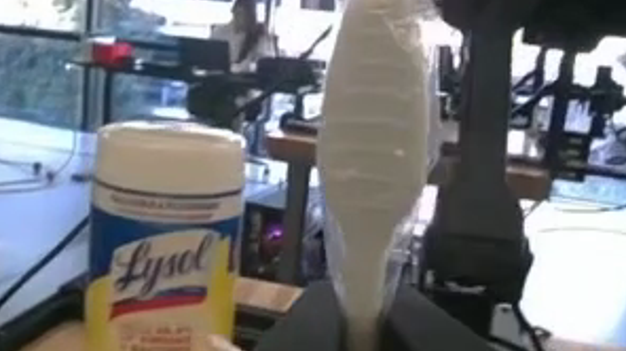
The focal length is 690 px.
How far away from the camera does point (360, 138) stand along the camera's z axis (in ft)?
0.296

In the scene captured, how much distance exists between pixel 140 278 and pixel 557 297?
2902mm

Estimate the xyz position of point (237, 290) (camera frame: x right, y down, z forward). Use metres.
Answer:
(-0.083, 0.128, 0.756)

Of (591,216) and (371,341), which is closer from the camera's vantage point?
(371,341)

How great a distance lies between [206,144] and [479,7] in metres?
0.246

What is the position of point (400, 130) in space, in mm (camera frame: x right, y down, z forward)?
(11, -6, 90)

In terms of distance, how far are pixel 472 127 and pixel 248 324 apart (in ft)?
0.907

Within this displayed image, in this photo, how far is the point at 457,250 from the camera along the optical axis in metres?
0.552

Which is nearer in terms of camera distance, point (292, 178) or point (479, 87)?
point (479, 87)

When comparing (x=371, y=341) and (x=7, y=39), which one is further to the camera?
(x=7, y=39)

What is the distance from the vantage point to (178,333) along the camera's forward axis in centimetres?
46.2

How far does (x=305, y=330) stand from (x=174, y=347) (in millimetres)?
402

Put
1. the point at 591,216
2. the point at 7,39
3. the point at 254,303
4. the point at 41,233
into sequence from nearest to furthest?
the point at 254,303
the point at 41,233
the point at 591,216
the point at 7,39

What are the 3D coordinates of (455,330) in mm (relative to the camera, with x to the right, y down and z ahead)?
(18, 19, 85)

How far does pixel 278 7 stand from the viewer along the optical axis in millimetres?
4626

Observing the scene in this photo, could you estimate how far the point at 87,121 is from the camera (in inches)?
196.20

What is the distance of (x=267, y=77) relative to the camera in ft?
13.049

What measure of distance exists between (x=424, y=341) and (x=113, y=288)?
0.405m

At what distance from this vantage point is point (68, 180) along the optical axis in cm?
438.2

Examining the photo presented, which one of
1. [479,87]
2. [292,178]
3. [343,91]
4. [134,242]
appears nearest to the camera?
[343,91]

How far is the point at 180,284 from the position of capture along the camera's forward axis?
0.455 m

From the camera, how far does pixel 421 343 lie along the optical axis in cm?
8.1

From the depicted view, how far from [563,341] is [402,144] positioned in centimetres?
70.6
